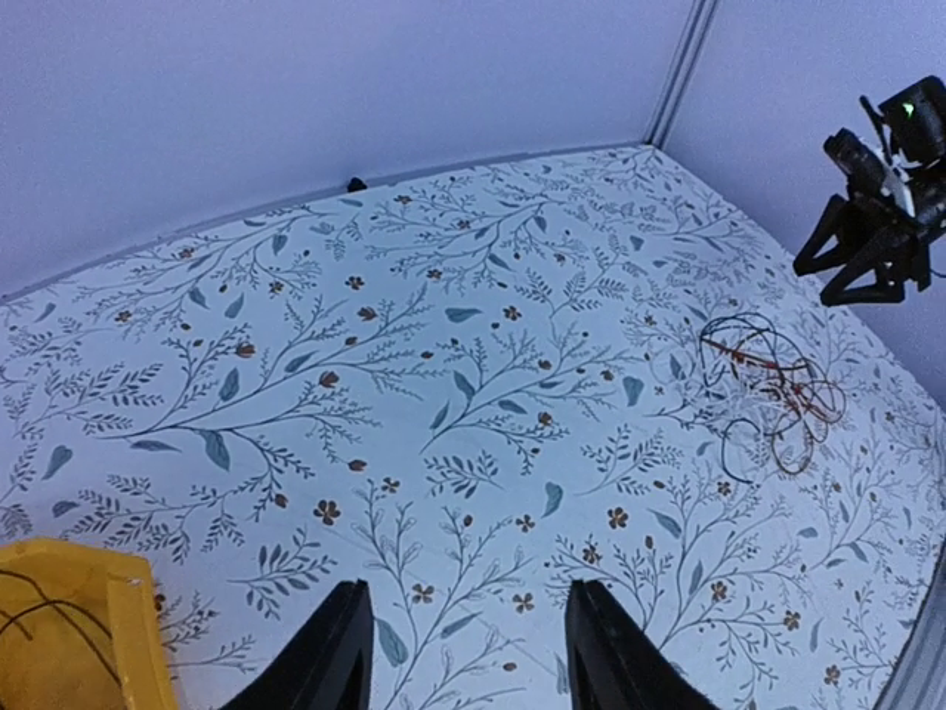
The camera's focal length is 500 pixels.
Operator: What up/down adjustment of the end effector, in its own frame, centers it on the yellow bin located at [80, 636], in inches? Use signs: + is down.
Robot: 6
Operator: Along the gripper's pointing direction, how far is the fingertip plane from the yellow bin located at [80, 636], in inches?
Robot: 2
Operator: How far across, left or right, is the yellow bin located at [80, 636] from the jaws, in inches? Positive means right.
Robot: -9
